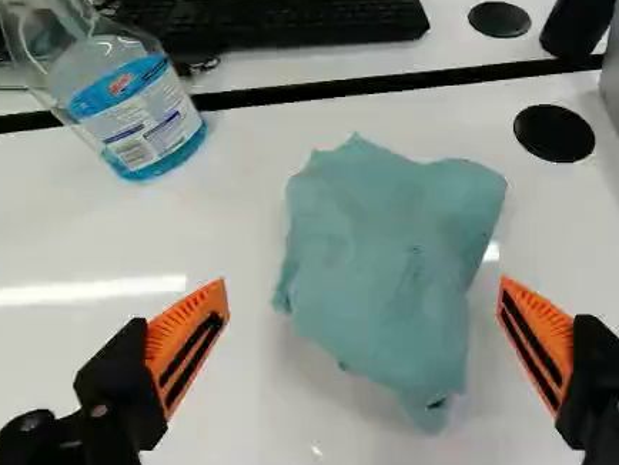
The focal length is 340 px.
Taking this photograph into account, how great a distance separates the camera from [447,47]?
1.423 ft

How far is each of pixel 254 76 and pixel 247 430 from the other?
0.400 metres

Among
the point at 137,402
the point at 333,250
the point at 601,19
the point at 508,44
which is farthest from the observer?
the point at 508,44

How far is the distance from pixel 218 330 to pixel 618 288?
1.087ft

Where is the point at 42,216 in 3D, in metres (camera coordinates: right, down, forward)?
(-0.280, -0.019, 0.400)

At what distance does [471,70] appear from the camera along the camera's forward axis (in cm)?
41.3

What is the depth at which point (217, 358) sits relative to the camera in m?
0.302

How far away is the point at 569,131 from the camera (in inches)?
13.73

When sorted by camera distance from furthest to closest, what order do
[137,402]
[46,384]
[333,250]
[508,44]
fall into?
1. [508,44]
2. [46,384]
3. [333,250]
4. [137,402]

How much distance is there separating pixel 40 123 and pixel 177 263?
29.7 centimetres

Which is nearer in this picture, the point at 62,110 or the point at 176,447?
the point at 176,447

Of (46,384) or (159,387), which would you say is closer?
(159,387)

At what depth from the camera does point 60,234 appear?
0.385m

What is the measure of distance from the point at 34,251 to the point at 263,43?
357mm

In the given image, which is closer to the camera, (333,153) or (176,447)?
(176,447)

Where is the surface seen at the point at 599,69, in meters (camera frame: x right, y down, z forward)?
(0.384, -0.217, 0.388)

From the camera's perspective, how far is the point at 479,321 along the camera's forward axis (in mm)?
278

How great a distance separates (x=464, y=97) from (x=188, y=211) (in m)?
0.349

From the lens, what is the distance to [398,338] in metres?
0.243

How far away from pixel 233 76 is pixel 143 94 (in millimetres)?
162

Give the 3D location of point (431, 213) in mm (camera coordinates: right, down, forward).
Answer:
(108, -17, 290)

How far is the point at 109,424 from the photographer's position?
0.370 ft

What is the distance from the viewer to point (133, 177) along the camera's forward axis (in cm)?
39.2
